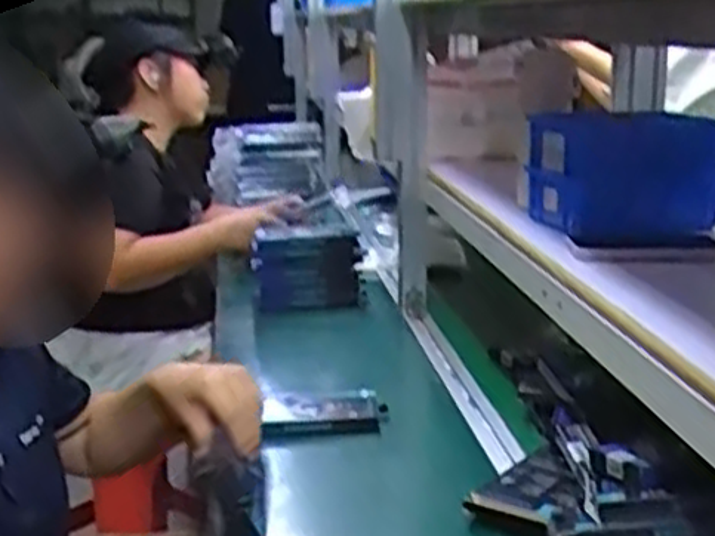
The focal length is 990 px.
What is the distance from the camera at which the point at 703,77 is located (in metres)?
2.08

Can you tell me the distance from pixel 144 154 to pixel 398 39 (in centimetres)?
47.0

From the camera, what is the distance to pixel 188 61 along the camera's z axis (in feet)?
6.01

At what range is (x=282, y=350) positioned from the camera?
4.925ft

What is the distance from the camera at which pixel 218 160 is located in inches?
80.81

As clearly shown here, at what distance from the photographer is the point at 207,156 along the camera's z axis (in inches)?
79.97

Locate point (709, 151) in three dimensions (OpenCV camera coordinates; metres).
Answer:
(0.384, -0.127, 1.061)

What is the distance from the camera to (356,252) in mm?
1593

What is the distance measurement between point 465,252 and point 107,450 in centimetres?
82.8

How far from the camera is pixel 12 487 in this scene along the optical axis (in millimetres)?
924

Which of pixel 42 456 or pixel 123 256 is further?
pixel 123 256

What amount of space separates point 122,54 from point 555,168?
1038 millimetres

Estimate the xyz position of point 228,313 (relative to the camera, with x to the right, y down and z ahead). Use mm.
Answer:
(-205, 72, 1576)

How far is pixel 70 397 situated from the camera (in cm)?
105.7

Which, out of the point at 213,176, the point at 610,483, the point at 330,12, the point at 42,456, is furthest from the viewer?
the point at 330,12

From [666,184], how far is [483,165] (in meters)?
0.59

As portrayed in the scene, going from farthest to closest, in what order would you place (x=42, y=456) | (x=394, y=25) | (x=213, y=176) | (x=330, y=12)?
1. (x=330, y=12)
2. (x=213, y=176)
3. (x=394, y=25)
4. (x=42, y=456)

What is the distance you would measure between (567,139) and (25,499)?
65.2 centimetres

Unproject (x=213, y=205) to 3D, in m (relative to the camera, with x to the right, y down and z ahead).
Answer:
(-0.292, -0.128, 2.020)

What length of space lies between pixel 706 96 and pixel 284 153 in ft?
3.02

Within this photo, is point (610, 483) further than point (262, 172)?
No

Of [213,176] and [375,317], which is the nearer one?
[375,317]

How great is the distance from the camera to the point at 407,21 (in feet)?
4.62
